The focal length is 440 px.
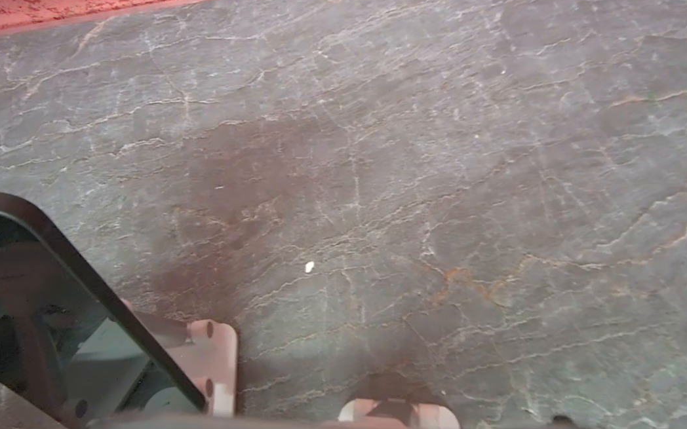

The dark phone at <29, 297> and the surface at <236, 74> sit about 0.272 meters from each other.
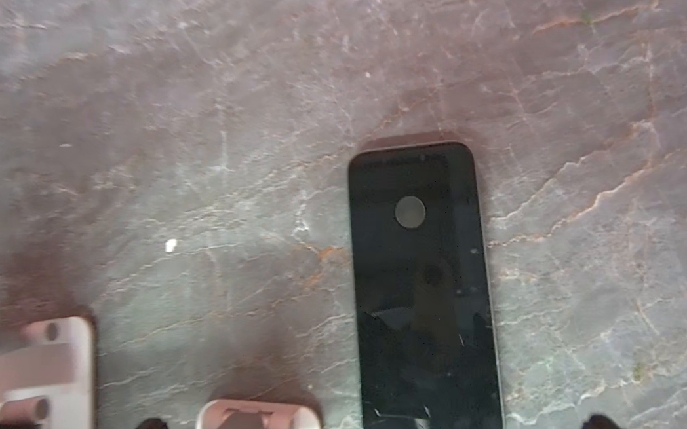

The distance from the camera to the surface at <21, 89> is 0.305 meters.
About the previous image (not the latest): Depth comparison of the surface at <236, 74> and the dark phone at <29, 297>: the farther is the surface at <236, 74>.
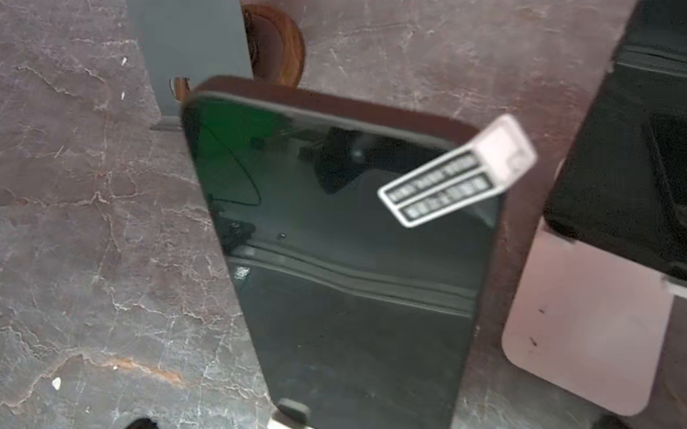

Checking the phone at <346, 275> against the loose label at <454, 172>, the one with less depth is the loose label.
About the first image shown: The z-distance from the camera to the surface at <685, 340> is 0.236 meters.
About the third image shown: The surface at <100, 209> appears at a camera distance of 0.305 meters.
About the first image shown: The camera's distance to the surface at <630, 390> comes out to 0.232 meters.
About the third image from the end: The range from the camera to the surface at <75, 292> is 0.160 meters.
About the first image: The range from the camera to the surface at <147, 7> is 0.458 meters.
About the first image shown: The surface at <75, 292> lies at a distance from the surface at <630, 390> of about 0.264 meters.
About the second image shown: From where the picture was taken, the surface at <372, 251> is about 0.236 meters away.
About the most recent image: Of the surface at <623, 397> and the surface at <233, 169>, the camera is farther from the surface at <623, 397>.
